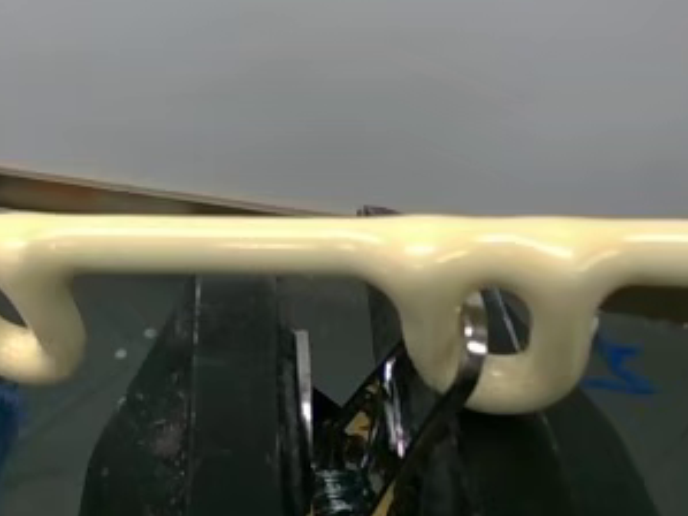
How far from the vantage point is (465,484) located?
0.221 ft

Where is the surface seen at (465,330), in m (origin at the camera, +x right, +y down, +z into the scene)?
(0.009, 0.006, 0.073)

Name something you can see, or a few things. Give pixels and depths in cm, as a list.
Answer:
- metal clip [360,487]: 8.3 cm

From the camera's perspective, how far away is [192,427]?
0.223ft

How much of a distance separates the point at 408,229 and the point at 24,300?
0.104 feet

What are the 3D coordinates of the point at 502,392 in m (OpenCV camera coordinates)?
(0.012, 0.010, 0.072)

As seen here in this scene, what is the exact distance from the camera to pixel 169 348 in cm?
7.4

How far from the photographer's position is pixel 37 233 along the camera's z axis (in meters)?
0.071

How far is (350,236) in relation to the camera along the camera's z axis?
0.234 feet

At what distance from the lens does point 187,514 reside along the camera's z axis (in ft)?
0.206

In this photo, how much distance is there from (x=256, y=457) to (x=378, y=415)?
0.019 metres

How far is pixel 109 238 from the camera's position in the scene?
0.237ft

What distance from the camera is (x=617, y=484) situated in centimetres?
7.1
